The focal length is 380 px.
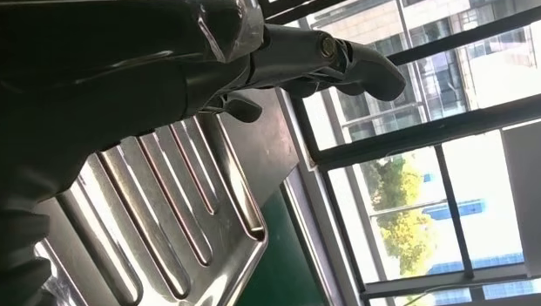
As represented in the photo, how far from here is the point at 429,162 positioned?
9.415ft

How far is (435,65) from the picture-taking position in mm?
2646

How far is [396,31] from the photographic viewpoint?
8.767ft

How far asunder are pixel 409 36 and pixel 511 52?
2.232 feet

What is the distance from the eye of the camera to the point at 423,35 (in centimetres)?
260.9

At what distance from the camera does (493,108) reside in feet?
8.428

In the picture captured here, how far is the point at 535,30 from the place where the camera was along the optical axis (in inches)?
91.52

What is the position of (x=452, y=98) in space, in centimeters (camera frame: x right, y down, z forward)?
(133.4, -40.2, 266.7)

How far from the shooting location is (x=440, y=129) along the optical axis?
2.745 metres

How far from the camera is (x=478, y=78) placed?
2.558 meters

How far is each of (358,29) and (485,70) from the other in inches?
37.09

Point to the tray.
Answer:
(185, 241)

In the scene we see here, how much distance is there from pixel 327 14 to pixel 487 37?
1.125 metres

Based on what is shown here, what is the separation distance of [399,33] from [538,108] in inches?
42.34

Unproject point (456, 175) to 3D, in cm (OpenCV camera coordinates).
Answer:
(144.8, 17.6, 281.5)
